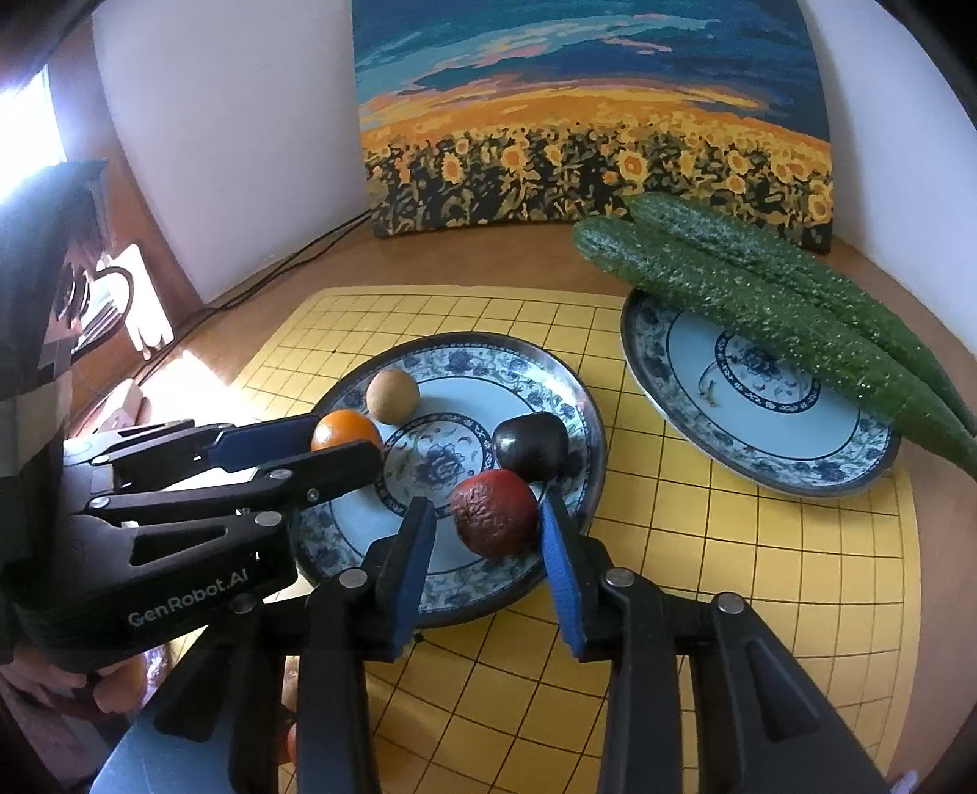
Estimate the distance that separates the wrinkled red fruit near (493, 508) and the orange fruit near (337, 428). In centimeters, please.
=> Straight line: 7.8 centimeters.
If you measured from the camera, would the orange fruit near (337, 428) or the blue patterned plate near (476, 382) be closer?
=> That's the orange fruit.
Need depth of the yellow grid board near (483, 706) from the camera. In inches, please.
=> Around 3.9 inches.
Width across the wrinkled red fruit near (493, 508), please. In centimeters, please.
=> Maybe 2.7 centimeters.
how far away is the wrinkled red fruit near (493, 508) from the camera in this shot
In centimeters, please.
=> Around 11.3 centimeters.
